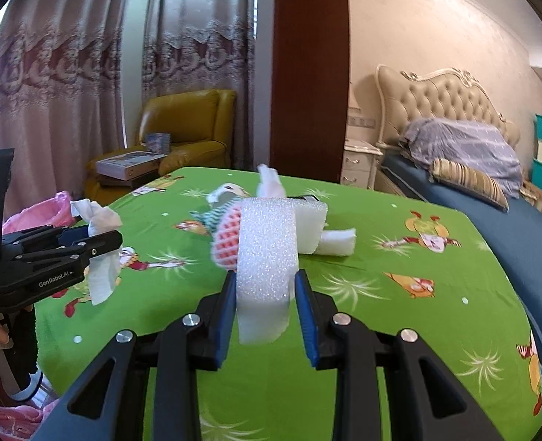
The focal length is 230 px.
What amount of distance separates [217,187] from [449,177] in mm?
1224

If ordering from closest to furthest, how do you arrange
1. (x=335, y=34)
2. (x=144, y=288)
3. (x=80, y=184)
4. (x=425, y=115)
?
(x=144, y=288)
(x=335, y=34)
(x=80, y=184)
(x=425, y=115)

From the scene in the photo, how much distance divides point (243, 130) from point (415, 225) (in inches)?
64.00

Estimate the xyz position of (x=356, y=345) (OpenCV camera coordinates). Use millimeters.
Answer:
(28, 41, 62)

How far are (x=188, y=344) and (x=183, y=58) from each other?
86.23 inches

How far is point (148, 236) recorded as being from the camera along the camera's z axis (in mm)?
315

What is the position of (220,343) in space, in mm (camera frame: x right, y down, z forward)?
(-18, 43, 70)

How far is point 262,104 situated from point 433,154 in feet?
4.129

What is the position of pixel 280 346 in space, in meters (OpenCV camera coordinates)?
(0.008, 0.108, 0.174)

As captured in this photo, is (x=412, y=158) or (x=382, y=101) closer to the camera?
(x=412, y=158)

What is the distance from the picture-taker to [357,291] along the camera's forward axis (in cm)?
22.8

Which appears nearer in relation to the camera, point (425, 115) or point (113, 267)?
point (113, 267)

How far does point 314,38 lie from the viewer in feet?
1.913

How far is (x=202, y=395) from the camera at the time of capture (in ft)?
0.425

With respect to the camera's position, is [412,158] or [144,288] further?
[412,158]

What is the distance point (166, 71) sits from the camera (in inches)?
61.99

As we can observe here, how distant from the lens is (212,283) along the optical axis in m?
0.238

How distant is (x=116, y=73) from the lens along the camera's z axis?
1145 mm

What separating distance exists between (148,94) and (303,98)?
1.711 meters

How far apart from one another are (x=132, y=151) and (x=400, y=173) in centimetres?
192.1

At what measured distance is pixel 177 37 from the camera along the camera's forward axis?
55.07 inches

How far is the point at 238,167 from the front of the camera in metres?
1.869

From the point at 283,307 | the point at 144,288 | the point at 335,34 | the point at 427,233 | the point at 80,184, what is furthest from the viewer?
the point at 80,184
